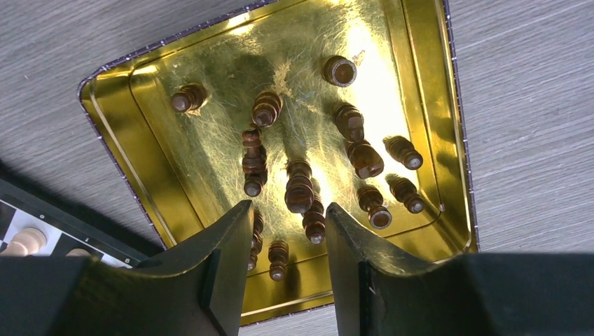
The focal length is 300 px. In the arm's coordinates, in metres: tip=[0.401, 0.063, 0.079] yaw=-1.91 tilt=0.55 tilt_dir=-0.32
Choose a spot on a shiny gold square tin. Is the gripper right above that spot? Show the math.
Shiny gold square tin: pixel (258, 50)
Spot straight below the gripper: (288, 192)
Offset right in the picture ≈ -0.017 m
Offset up in the picture ≈ 0.076 m
Picture right, in the arm's axes = (cos(yaw), sin(yaw)) = (cos(-1.91), sin(-1.91)) = (-0.333, -0.943)
Picture up, in the arm's axes = (-sin(yaw), cos(yaw)) = (0.943, -0.333)
Move = offset right × picture right + offset up × picture up = -0.017 × (-0.333, -0.943) + 0.076 × (0.943, -0.333) = (0.077, -0.009) m
Goal = tip + move = (0.401, 0.063) + (0.077, -0.009) = (0.478, 0.054) m
Length of the move = √(0.077² + (-0.009)²) = 0.078 m
Lined up (within 0.02 m)? 0.078 ≥ 0.02, so no
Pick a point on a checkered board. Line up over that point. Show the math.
Checkered board: pixel (66, 239)
Spot straight below the gripper: (288, 192)
Offset right in the picture ≈ -0.159 m
Offset up in the picture ≈ -0.050 m
Picture right, in the arm's axes = (cos(yaw), sin(yaw)) = (cos(-1.91), sin(-1.91)) = (-0.333, -0.943)
Picture up, in the arm's axes = (-sin(yaw), cos(yaw)) = (0.943, -0.333)
Move = offset right × picture right + offset up × picture up = -0.159 × (-0.333, -0.943) + (-0.050) × (0.943, -0.333) = (0.006, 0.167) m
Goal = tip + move = (0.401, 0.063) + (0.006, 0.167) = (0.407, 0.230) m
Length of the move = √(0.006² + 0.167²) = 0.167 m
Already lined up (within 0.02 m)? 0.167 ≥ 0.02, so no
